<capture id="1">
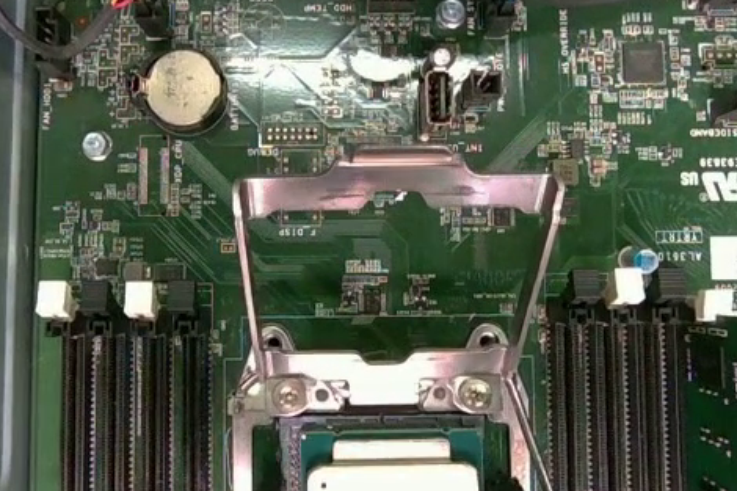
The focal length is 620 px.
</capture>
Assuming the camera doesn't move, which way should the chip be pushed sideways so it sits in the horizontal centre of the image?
Left
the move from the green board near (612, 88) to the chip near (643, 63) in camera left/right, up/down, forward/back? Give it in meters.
Right: 0.009 m, up: 0.007 m, back: 0.000 m
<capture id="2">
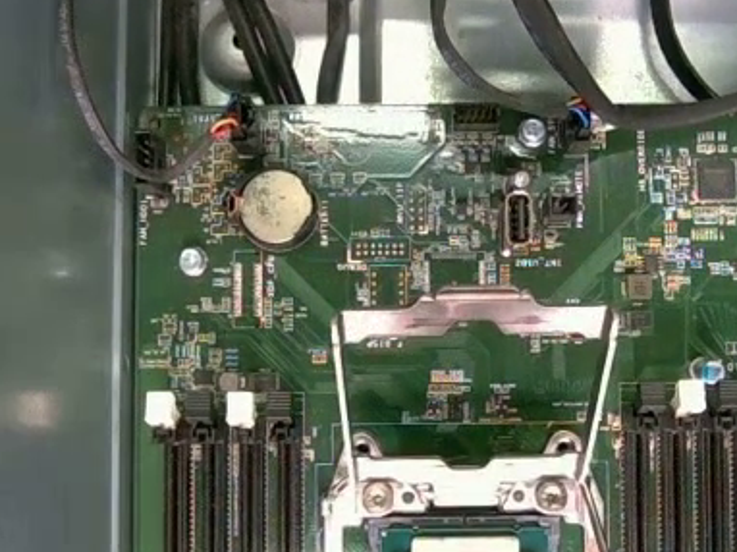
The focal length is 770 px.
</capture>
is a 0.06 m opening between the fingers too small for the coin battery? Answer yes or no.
No
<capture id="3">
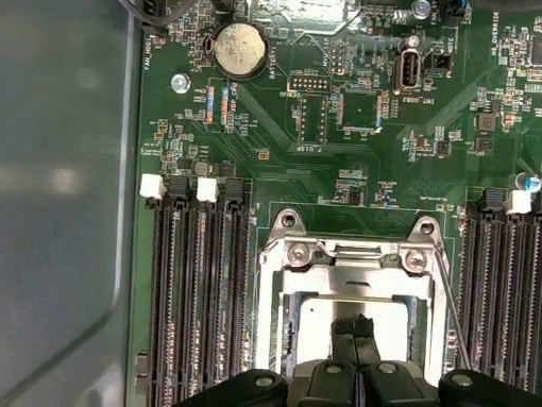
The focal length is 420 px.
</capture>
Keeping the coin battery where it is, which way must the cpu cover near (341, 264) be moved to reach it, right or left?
Left
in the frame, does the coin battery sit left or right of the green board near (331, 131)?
Left
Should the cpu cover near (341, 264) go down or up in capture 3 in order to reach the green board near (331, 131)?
Up
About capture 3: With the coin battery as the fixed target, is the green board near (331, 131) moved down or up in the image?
Up
